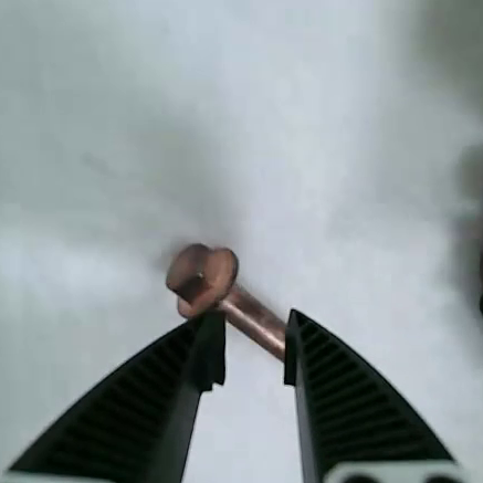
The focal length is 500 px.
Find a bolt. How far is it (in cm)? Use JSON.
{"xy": [201, 275], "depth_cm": 12.5}
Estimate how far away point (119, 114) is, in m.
0.113
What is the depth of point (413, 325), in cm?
15.2
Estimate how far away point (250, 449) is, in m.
0.184
